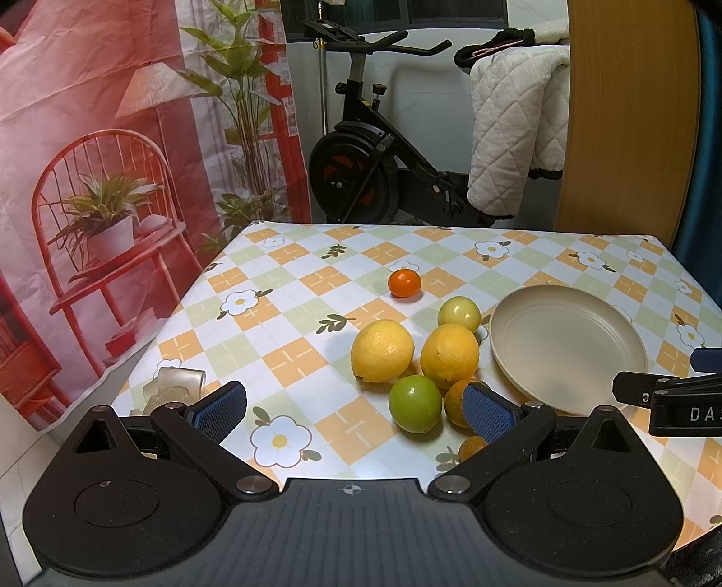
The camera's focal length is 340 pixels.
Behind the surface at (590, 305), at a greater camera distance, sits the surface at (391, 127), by 79 centimetres.
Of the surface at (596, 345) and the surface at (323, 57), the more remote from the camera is the surface at (323, 57).
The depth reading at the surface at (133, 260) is 76 centimetres.
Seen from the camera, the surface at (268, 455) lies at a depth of 27 centimetres.
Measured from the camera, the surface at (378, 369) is 30 centimetres away.
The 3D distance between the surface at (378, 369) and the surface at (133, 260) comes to 79 centimetres.
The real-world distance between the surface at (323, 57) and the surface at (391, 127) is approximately 64 centimetres.
